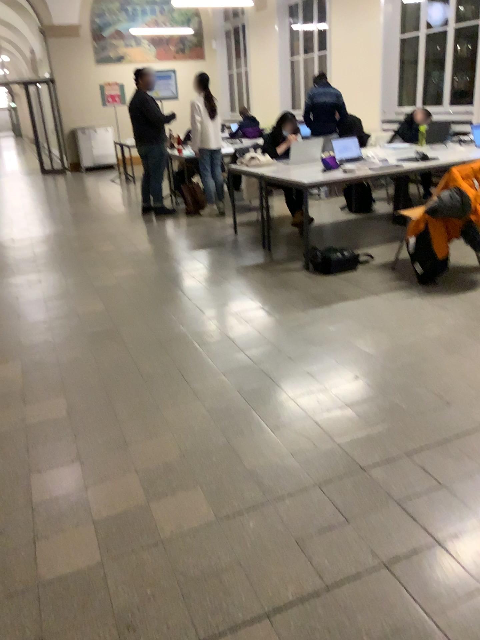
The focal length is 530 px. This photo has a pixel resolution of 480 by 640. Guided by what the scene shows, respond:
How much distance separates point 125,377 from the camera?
9.55ft

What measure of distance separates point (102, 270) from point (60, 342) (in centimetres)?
158

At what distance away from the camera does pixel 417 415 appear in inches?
93.2

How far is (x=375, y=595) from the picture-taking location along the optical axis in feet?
5.08

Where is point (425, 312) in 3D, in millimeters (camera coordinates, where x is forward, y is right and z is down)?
(3451, 1206, -3)

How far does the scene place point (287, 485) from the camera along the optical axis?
2.01 m

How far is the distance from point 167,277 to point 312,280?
1236 millimetres

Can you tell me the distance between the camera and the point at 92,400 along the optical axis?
8.89 ft

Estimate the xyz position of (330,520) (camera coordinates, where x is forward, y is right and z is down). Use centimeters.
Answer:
(183, 31, 71)

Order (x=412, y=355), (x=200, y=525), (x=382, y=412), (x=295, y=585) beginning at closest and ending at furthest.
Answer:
(x=295, y=585), (x=200, y=525), (x=382, y=412), (x=412, y=355)

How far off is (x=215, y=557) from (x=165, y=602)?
21 centimetres

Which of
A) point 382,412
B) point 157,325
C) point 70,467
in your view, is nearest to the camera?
point 70,467

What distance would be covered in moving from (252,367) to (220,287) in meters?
1.41

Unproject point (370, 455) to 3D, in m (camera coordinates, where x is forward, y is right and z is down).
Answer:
(2.14, 0.53, 0.57)

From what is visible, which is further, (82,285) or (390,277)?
(82,285)

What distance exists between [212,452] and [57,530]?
0.66 metres

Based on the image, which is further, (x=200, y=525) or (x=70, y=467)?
(x=70, y=467)

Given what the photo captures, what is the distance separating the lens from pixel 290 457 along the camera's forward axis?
7.08ft

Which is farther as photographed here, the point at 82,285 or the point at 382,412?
the point at 82,285

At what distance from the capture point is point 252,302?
3842 millimetres

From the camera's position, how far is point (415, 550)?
5.54 feet

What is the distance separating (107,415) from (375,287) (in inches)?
89.0

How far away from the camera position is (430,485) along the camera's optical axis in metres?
1.96
